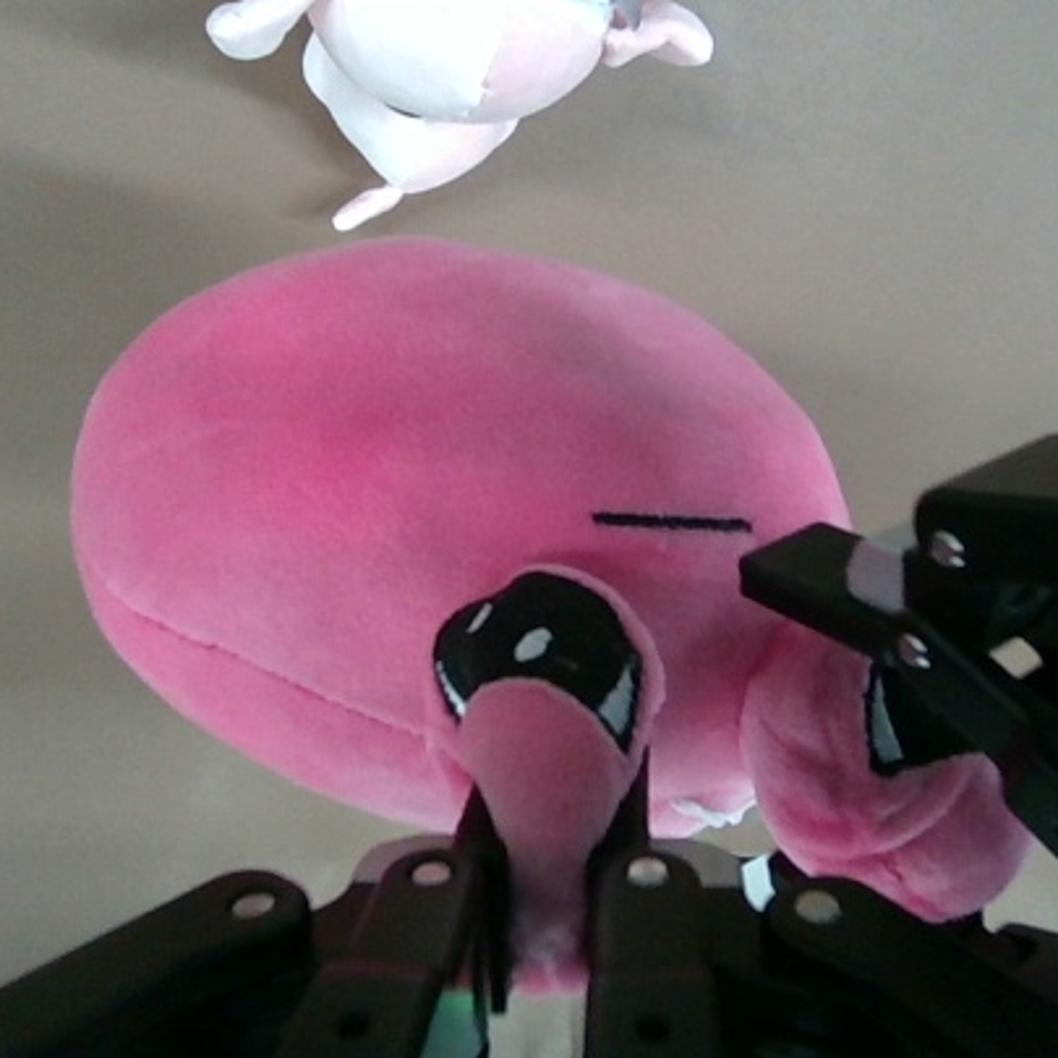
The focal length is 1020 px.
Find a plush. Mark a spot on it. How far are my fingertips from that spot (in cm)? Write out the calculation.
Where the fingertips would meet: at (563, 835), depth ≈ 16.4 cm
Plush: at (414, 523), depth ≈ 18.8 cm
Forward = object depth - fingertip depth = 18.8 - 16.4 = 2.4 cm
Right of the fingertips ≈ -2.9 cm
Down from the fingertips ≈ -4.9 cm
Straight-line distance = √(forward² + right² + down²) = √(2.4² + (-2.9)² + (-4.9)²) = 6.2 cm
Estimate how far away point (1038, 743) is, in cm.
15.4
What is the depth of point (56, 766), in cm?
54.1
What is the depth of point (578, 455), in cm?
19.5
